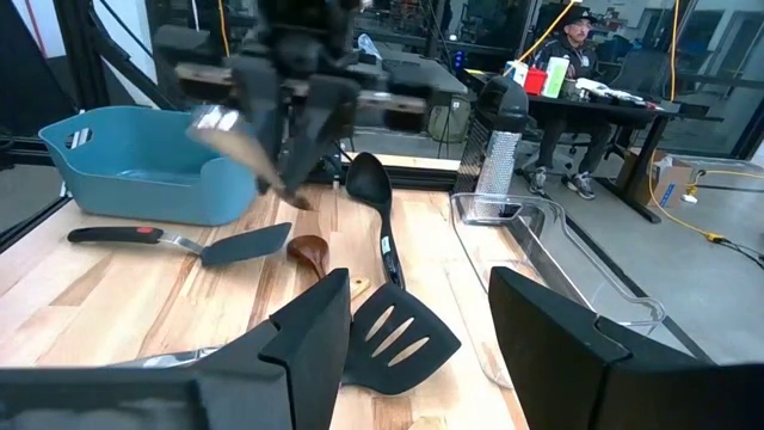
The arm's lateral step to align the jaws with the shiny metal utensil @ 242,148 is 8.8 cm left.
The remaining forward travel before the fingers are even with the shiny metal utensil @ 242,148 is 10.8 cm.
